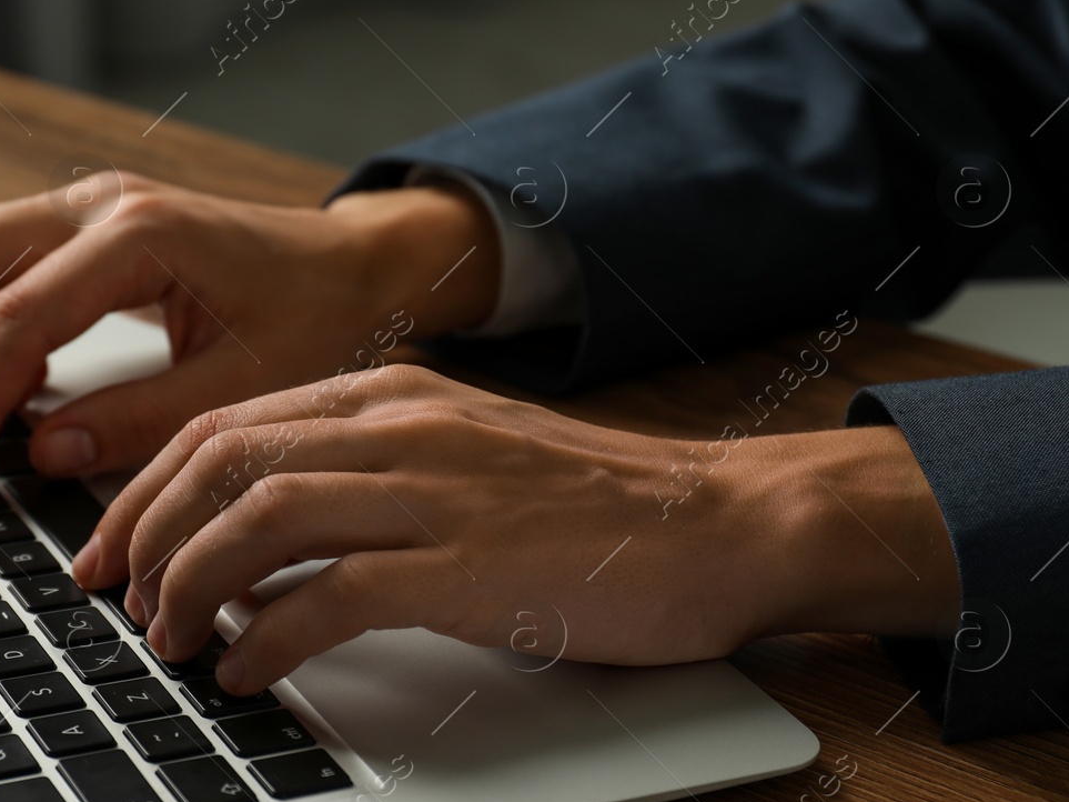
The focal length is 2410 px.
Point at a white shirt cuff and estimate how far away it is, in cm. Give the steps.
Location: (521, 267)
Opposite edges: (446, 167), (564, 326)
Size in the image = sqrt((564 - 446)**2 + (326 - 167)**2) = 198 px
Actual size ~ 6.5 cm
Depth = focal length * actual size / size in the image = 2410 * 6.5 / 198 = 79.1 cm
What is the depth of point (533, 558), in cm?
59.9
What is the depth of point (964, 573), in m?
0.607
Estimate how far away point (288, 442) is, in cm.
61.0
